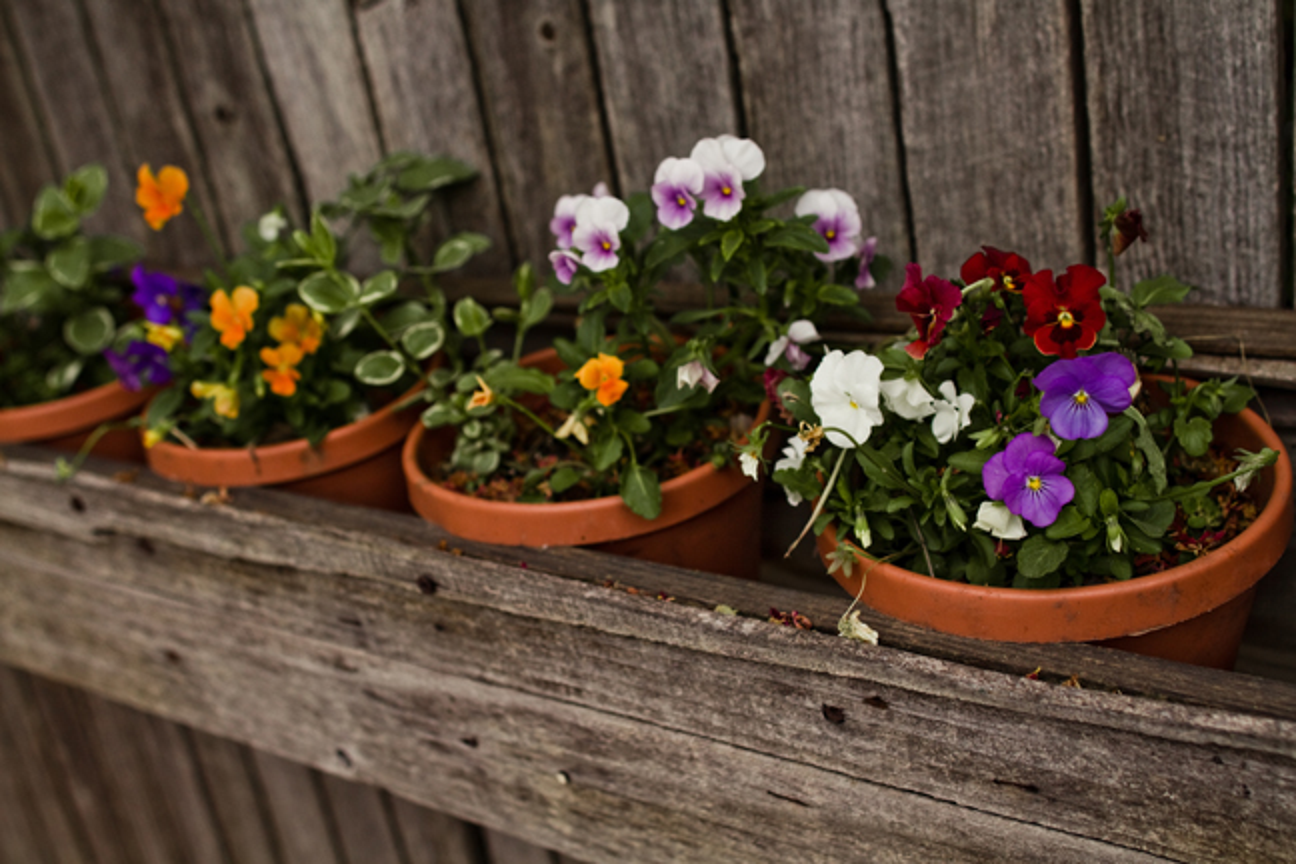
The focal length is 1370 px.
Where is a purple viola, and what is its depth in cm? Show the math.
Position in the image: (1085, 393)
Edges: (1045, 415), (1133, 369)
Apparent size = √((1133 - 1045)² + (415 - 369)²) = 99 px
Real size ≈ 4.2 cm
Depth = focal length × real size / apparent size = 1370 × 4.2 / 99 = 58.1 cm
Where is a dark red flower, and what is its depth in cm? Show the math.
Position in the image: (927, 307)
Edges: (917, 265), (921, 359)
Apparent size = √((921 - 917)² + (359 - 265)²) = 94 px
Real size ≈ 4.2 cm
Depth = focal length × real size / apparent size = 1370 × 4.2 / 94 = 61.2 cm
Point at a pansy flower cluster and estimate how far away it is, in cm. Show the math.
Position in the image: (1013, 431)
Edges: (757, 435), (1273, 455)
Apparent size = √((1273 - 757)² + (455 - 435)²) = 516 px
Real size ≈ 23.4 cm
Depth = focal length × real size / apparent size = 1370 × 23.4 / 516 = 62.1 cm
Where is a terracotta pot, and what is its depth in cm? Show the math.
Position in the image: (1115, 607)
Edges: (847, 591), (1283, 551)
Apparent size = √((1283 - 847)² + (591 - 551)²) = 438 px
Real size ≈ 19.2 cm
Depth = focal length × real size / apparent size = 1370 × 19.2 / 438 = 60.1 cm
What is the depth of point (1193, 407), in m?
0.643
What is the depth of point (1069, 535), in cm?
59.4
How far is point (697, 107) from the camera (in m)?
0.805
